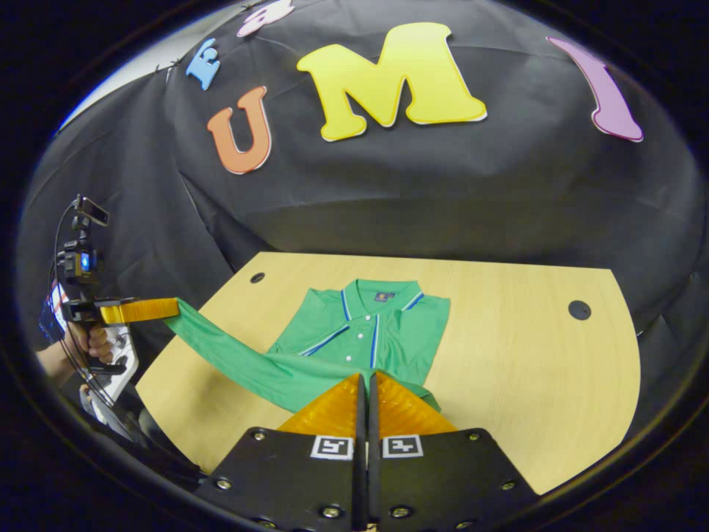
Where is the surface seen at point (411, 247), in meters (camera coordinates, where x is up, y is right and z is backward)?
(0.049, 0.131, -0.526)

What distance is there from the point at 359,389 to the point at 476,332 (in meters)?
0.288

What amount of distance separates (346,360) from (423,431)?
299 mm

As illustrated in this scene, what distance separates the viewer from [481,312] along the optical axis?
1.150ft

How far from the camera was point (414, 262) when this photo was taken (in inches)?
20.62

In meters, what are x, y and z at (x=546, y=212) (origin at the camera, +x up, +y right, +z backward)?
(0.114, 0.343, -0.308)

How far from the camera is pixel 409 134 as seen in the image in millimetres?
336

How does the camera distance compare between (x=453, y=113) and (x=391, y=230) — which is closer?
(x=453, y=113)

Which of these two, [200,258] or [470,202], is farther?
[200,258]

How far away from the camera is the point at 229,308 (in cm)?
57.0

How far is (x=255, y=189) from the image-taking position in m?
0.609

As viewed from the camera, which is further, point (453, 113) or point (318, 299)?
point (318, 299)

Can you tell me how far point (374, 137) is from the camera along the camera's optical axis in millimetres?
366

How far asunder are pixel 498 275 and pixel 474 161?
25.4cm

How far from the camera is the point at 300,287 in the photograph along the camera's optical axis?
0.566 m

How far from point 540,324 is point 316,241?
57.8 cm

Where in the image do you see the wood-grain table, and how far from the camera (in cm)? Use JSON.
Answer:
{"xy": [526, 384], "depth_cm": 21.3}

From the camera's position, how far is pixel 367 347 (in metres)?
0.358
